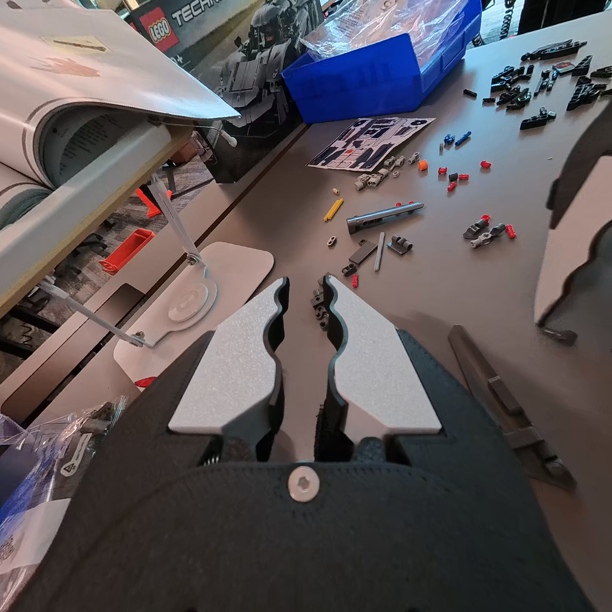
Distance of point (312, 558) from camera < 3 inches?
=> yes
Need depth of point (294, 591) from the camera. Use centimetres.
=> 3.8 centimetres
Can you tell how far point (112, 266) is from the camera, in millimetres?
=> 1846 millimetres
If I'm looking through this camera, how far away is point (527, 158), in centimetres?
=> 27.8 centimetres
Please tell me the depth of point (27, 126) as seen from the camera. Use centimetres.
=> 16.3 centimetres
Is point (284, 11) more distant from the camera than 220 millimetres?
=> yes
